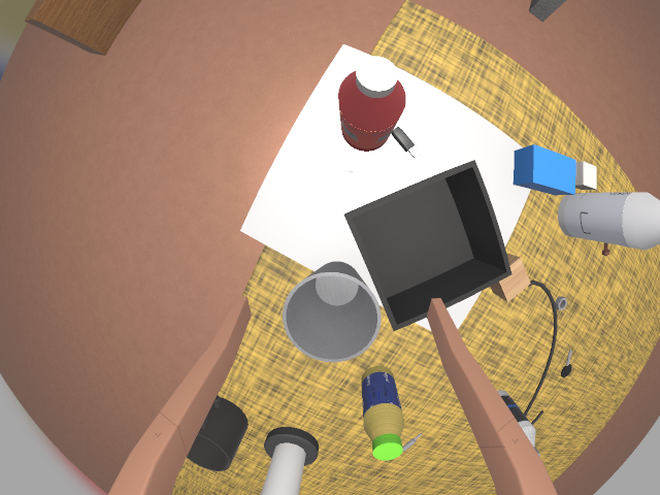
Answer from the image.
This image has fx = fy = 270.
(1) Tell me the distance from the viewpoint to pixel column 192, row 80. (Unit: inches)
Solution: 37.0 in
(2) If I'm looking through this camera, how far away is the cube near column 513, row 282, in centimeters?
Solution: 27.5 cm
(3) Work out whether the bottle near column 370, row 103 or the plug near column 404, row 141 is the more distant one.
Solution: the plug
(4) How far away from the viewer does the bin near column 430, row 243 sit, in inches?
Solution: 12.3 in
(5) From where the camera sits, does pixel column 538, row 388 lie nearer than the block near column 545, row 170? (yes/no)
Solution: no
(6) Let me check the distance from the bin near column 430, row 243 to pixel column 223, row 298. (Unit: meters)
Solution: 0.958 m
